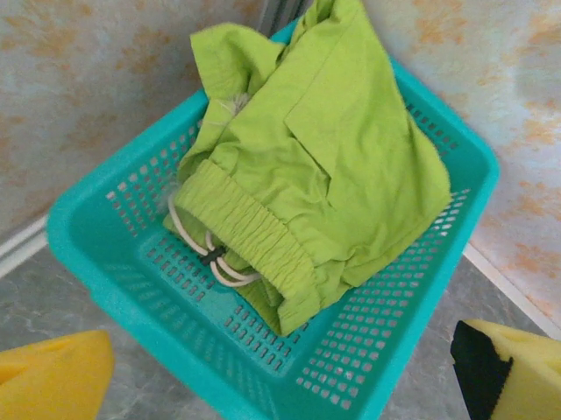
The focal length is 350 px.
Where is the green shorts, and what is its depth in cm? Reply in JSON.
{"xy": [324, 166], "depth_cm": 32.5}
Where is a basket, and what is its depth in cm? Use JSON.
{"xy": [96, 227], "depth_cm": 25.6}
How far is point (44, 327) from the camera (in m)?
0.290
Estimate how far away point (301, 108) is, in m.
0.299
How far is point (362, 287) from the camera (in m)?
0.355
